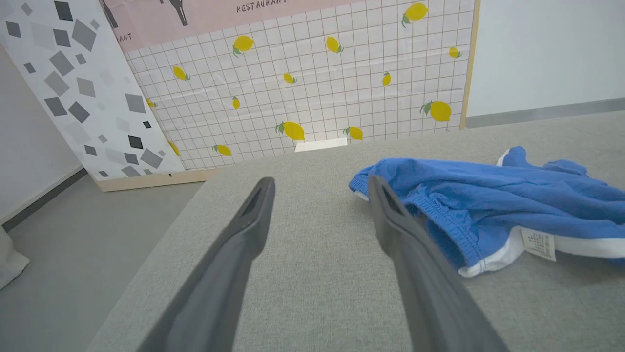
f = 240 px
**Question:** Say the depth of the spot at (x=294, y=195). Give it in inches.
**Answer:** 14.5 in.

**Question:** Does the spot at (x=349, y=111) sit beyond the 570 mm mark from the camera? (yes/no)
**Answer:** Yes.

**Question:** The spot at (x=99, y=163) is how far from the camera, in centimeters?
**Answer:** 116.8 cm.

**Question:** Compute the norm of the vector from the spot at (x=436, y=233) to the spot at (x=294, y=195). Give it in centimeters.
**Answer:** 20.3 cm.

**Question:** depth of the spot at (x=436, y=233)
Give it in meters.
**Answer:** 0.231 m.

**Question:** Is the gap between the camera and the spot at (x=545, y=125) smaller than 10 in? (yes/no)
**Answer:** No.

